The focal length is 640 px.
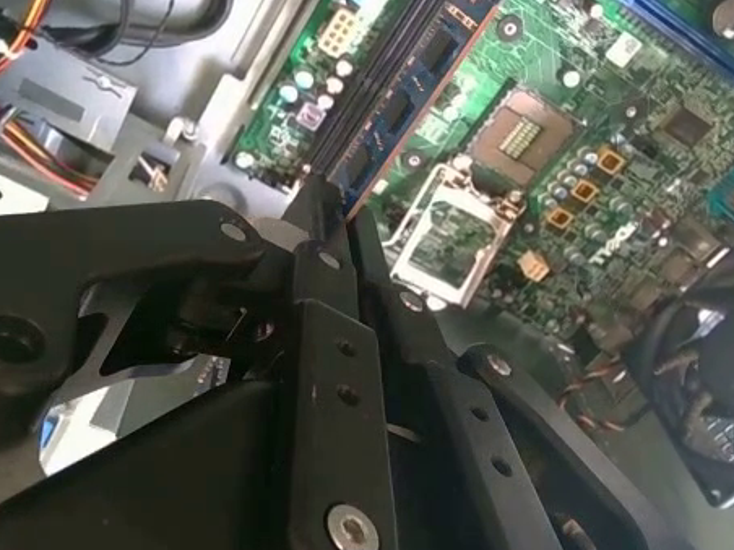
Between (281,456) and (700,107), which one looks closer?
(281,456)

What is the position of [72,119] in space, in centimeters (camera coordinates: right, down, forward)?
(-12.3, -6.5, 25.5)

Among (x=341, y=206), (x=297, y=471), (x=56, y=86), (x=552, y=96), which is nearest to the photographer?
(x=297, y=471)

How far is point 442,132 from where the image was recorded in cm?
31.8

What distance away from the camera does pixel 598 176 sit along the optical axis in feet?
1.10

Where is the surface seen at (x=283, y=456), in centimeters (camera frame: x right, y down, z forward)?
(-0.9, 2.0, 7.1)

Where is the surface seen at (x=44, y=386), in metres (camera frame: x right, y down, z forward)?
(-0.034, 0.012, 0.065)

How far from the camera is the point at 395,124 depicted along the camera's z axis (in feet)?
1.01

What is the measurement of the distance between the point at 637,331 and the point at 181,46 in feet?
0.88

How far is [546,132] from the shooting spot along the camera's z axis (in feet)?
1.05

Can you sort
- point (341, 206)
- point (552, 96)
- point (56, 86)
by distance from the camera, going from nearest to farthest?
point (341, 206) → point (56, 86) → point (552, 96)

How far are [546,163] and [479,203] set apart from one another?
0.126ft

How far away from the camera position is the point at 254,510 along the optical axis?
0.07m

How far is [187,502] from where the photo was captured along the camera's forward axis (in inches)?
2.60

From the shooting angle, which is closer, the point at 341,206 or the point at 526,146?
the point at 341,206

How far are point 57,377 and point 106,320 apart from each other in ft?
0.08

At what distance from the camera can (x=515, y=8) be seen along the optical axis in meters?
0.29

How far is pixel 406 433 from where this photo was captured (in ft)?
0.30

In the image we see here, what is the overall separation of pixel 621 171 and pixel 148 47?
24.2cm

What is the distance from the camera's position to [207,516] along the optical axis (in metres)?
0.07

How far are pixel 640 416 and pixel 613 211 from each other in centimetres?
10.6

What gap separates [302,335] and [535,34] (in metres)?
0.25
